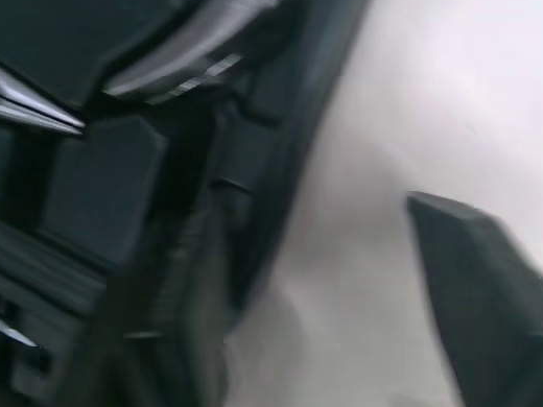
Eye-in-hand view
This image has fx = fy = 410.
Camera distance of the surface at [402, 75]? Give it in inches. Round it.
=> 4 in from the camera.
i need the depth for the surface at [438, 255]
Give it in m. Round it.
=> 0.08 m, roughly.
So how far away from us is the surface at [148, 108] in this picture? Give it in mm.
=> Its depth is about 99 mm.
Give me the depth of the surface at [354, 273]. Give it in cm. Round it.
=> Approximately 11 cm.
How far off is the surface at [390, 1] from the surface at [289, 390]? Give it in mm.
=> About 112 mm apart.
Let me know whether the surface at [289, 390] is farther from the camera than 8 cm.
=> yes
